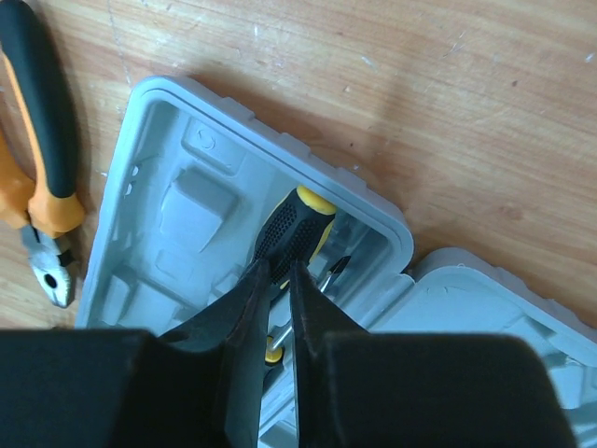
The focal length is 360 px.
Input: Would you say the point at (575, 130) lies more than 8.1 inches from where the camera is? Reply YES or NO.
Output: NO
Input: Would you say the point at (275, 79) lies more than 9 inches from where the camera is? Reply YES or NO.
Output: NO
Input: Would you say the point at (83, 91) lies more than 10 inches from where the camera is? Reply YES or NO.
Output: NO
